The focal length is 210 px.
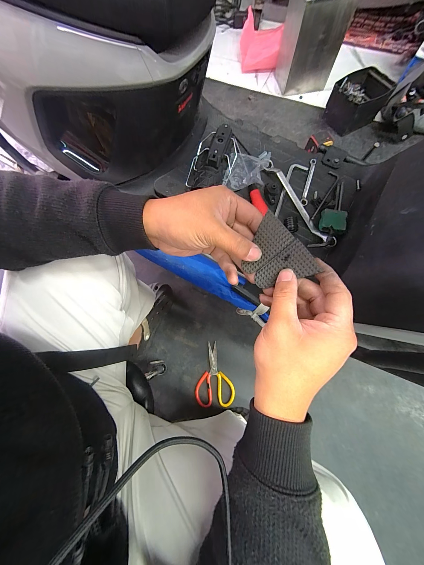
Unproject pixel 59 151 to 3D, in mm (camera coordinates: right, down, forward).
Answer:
(-330, -282, 449)

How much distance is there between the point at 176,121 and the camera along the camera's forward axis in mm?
427

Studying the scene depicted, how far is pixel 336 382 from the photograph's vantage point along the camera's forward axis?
67.6cm

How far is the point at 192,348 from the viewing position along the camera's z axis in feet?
2.424

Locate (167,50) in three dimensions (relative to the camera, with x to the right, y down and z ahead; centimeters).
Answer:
(-6.6, -34.5, 30.9)

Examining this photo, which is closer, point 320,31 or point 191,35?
point 191,35

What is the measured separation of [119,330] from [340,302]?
1.282 ft

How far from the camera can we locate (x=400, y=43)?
3.621 feet

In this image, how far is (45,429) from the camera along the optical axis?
7.55 inches

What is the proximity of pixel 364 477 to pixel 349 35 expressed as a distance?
6.840ft

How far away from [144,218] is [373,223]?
364 mm

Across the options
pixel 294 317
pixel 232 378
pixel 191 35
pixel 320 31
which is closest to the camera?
pixel 294 317

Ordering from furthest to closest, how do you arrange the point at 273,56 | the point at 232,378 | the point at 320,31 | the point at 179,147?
the point at 273,56 > the point at 320,31 > the point at 232,378 > the point at 179,147

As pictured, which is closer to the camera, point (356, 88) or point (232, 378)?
point (232, 378)

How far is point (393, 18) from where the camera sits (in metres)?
1.188

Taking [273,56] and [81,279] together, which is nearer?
[81,279]

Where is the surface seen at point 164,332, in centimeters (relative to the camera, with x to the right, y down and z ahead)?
(-17.4, 18.3, 75.5)

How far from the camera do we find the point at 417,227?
0.925 feet

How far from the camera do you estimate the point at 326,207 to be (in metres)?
0.460

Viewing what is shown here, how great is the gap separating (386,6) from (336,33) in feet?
2.208

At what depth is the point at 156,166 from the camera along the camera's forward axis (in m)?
0.502

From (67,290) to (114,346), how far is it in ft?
0.477

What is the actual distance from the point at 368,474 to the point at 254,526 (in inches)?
27.38
